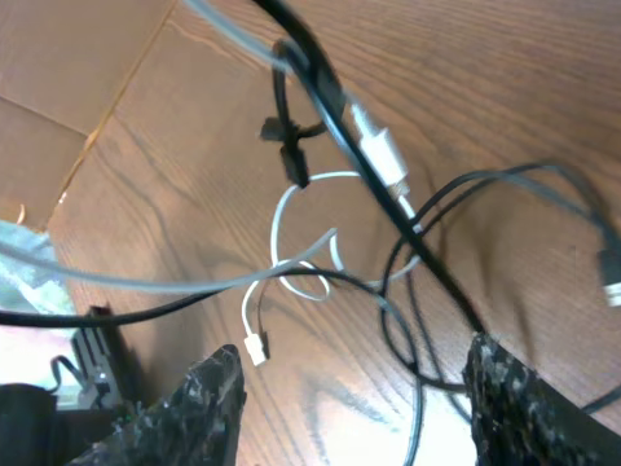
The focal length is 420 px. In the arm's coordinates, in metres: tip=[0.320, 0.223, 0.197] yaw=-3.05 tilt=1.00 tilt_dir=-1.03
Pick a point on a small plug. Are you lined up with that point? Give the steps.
Small plug: pixel (613, 264)
Where the gripper would land if lowered straight down: (536, 408)
Gap right in the picture: about 0.058 m
Gap up in the picture: about 0.077 m
Picture right, in the arm's axes = (cos(yaw), sin(yaw)) = (cos(-3.05), sin(-3.05)) = (-0.996, -0.091)
Picture up, in the arm's axes = (-sin(yaw), cos(yaw)) = (0.091, -0.996)
Move = gap right * picture right + gap up * picture up = 0.058 * (-0.996, -0.091) + 0.077 * (0.091, -0.996) = (-0.051, -0.082) m
Target = tip + move = (0.320, 0.223) + (-0.051, -0.082) = (0.269, 0.141) m
Length of the move = sqrt((-0.051)^2 + (-0.082)^2) = 0.097 m
Lined up (within 0.02 m)? 0.097 >= 0.02, so no
